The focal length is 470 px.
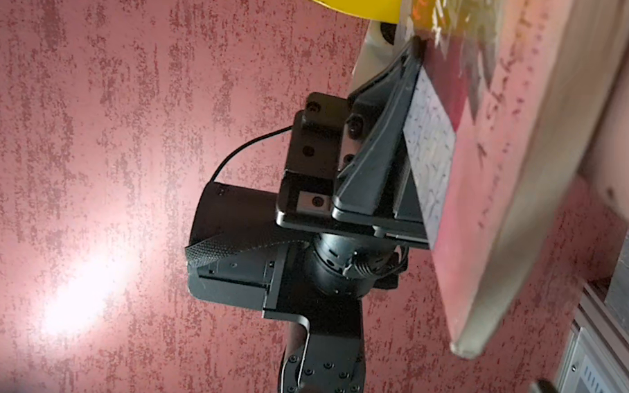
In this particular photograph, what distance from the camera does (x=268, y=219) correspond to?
0.313 meters

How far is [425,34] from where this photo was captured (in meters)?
0.183

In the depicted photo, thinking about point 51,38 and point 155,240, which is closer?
point 51,38

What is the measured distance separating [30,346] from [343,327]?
0.640m

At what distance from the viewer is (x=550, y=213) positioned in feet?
0.260

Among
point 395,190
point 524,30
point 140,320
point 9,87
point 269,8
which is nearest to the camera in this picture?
point 524,30

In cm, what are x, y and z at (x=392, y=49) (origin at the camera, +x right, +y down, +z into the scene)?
(4.9, -8.5, 27.8)

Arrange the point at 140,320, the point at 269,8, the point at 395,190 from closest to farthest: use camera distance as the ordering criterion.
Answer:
the point at 395,190
the point at 269,8
the point at 140,320

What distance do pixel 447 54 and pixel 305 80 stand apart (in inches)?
19.50

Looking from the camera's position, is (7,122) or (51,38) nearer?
(51,38)

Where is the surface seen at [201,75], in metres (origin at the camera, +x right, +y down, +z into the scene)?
(-0.136, -0.147, 0.630)

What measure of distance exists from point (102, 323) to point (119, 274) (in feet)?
0.267

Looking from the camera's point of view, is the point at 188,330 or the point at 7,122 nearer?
the point at 7,122

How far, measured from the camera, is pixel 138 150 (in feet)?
2.212

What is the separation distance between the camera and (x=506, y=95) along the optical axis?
0.279ft

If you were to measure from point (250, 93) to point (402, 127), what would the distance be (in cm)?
46.1

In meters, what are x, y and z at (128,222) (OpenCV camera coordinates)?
(-0.240, 0.027, 0.716)

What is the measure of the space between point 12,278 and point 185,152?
0.294 meters

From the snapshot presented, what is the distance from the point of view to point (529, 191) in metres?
0.078

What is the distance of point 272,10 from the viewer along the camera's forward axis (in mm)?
591

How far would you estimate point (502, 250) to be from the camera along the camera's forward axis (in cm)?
8.4

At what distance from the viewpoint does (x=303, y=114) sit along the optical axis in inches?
10.55

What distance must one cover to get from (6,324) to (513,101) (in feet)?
2.808
